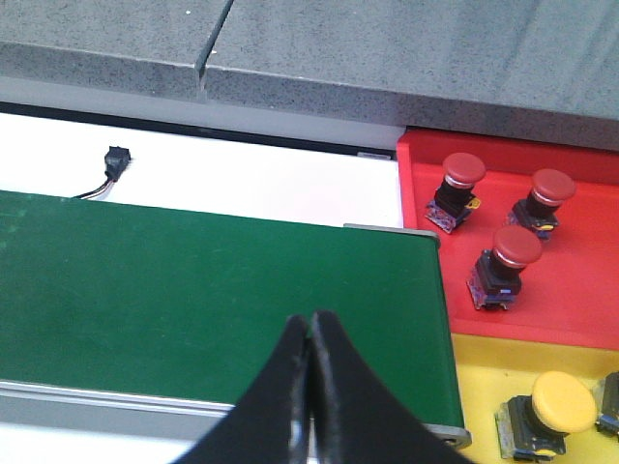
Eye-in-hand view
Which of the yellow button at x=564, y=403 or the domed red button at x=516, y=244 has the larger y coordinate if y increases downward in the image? the yellow button
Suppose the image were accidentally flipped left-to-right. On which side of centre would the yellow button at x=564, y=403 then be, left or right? left
